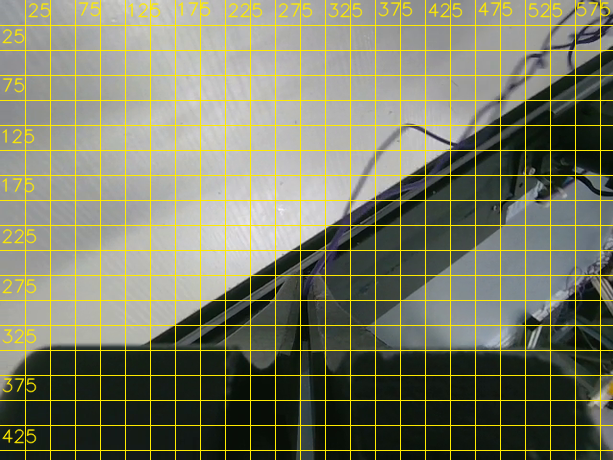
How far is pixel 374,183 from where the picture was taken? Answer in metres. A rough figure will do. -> Close to 0.32m.
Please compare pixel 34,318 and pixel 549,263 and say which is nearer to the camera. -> Pixel 34,318, I think.
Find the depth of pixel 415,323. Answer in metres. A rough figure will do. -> 0.50m or so.
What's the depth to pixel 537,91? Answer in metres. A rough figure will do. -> Approximately 0.38m.
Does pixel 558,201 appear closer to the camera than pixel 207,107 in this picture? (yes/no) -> no
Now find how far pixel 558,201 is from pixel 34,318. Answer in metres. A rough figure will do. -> Straight line: 0.63m.
